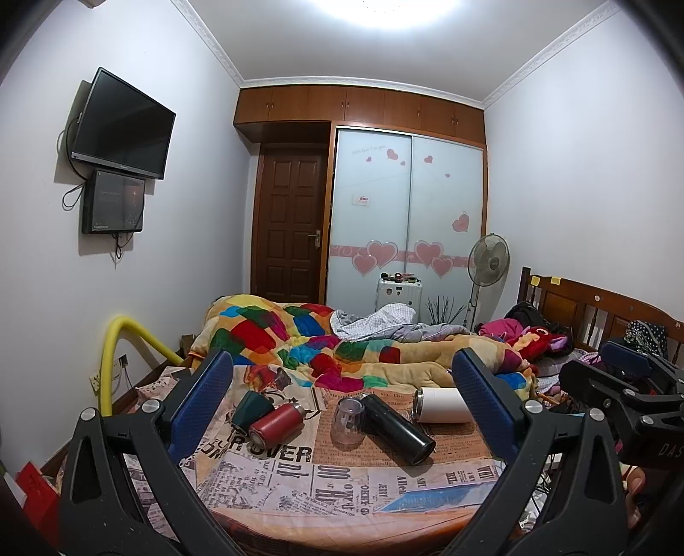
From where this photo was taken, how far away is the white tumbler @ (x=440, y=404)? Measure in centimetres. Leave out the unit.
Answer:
48.5
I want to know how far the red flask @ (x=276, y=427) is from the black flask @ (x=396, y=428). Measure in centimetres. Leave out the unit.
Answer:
23.1
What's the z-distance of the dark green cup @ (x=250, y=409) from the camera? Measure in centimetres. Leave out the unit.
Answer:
46.2
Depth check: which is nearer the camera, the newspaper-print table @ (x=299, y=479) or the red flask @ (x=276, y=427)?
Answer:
newspaper-print table
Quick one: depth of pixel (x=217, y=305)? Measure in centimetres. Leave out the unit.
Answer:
113.3
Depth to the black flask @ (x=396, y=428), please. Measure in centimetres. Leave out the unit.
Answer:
43.6
